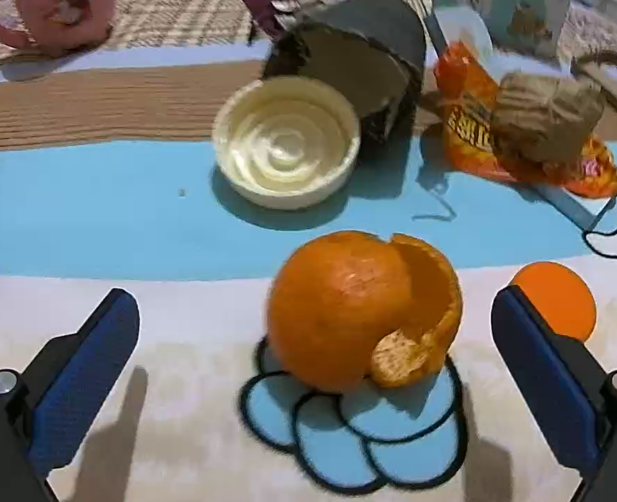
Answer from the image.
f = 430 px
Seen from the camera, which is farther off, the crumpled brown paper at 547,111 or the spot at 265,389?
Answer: The crumpled brown paper at 547,111
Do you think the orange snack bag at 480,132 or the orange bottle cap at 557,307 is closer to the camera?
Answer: The orange bottle cap
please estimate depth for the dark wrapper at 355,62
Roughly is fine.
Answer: About 165 millimeters
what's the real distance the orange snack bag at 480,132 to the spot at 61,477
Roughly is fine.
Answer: About 235 millimeters
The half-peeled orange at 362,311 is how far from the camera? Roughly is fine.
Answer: About 107 millimeters
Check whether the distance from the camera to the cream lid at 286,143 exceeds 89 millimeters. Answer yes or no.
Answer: Yes
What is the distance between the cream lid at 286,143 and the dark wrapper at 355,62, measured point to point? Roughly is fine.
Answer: About 46 millimeters
